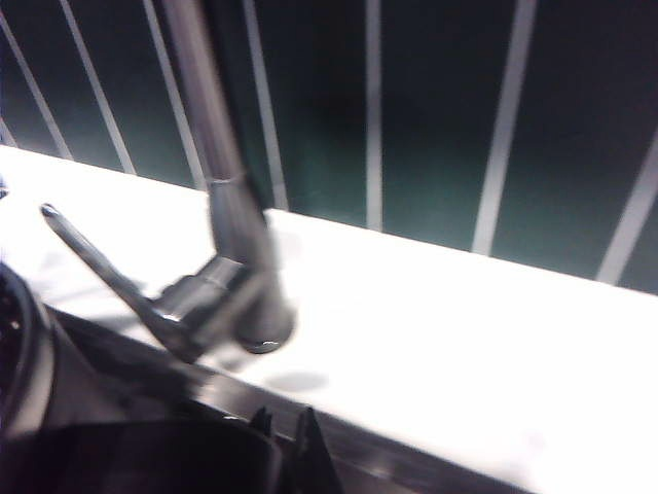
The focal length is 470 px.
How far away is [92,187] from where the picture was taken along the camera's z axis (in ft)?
1.446

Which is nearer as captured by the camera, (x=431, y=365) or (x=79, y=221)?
(x=431, y=365)

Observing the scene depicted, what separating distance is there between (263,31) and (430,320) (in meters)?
0.232

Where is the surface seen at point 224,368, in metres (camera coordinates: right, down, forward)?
(-0.079, 0.088, 0.334)

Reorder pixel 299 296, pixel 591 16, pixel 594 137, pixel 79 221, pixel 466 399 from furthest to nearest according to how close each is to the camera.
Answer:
pixel 79 221
pixel 299 296
pixel 466 399
pixel 594 137
pixel 591 16

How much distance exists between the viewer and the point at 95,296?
15.42 inches

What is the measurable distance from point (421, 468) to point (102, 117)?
1.185 ft

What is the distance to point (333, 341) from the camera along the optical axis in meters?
0.349

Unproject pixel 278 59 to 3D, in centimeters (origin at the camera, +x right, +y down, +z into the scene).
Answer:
(-3.6, -11.6, 29.3)

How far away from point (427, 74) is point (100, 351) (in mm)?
291

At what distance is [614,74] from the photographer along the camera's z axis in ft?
0.741

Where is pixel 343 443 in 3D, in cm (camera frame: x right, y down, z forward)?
(0.5, 12.0, 28.5)

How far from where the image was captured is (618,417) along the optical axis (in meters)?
0.293

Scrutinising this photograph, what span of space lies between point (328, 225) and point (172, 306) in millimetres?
146

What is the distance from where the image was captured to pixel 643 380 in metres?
0.310

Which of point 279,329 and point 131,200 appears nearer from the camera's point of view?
point 279,329

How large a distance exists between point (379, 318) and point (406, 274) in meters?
0.041

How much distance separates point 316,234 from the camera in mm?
367

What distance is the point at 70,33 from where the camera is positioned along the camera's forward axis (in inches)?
13.75

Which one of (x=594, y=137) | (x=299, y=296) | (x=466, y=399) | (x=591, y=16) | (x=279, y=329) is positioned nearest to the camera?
(x=591, y=16)

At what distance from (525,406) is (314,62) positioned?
10.01 inches

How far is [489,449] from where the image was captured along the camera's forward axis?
282 millimetres
